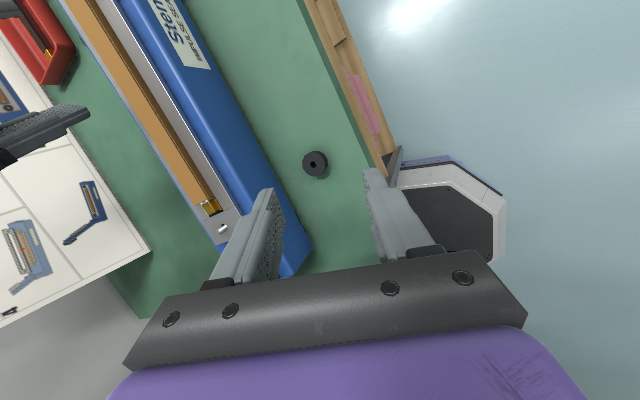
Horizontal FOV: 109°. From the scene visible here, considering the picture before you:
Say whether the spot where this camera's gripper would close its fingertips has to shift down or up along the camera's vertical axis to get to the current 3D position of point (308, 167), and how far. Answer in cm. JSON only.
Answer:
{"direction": "up", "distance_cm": 3.0}

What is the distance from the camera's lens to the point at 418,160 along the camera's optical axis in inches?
35.00

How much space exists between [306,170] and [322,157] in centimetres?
2.2

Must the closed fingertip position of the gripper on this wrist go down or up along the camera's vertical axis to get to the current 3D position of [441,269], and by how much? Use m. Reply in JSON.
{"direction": "down", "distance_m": 0.020}

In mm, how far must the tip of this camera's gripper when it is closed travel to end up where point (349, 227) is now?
111

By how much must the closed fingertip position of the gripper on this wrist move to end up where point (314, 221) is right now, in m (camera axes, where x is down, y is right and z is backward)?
(0.027, -0.008, -0.115)

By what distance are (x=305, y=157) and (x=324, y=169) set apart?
2.2 centimetres

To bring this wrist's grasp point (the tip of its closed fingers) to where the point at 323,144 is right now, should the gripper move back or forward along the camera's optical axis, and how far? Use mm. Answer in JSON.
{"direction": "forward", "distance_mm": 75}

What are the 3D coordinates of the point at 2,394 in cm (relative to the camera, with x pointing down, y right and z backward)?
(34.2, -55.8, -40.2)

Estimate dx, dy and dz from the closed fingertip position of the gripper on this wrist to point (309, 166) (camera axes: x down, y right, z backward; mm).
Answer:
(-31, -12, -75)

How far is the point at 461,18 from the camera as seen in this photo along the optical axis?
0.755 meters

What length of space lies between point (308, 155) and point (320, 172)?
0.020m

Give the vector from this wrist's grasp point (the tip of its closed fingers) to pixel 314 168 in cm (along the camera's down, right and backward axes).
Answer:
(-2.9, -0.7, -7.4)

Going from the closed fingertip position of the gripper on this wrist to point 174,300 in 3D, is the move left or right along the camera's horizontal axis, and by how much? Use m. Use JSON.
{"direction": "left", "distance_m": 0.046}

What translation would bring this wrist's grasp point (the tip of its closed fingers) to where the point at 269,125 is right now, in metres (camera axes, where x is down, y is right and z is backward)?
(-0.077, -0.055, -0.089)

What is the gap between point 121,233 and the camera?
397 mm

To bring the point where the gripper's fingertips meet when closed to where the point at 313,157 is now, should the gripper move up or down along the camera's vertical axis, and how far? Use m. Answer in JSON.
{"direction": "up", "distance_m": 0.039}

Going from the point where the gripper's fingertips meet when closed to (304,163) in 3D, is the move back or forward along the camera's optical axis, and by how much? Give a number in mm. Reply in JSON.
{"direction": "forward", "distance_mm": 76}

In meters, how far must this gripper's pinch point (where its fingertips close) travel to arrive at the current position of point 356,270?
0.092

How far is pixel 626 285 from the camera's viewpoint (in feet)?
2.857
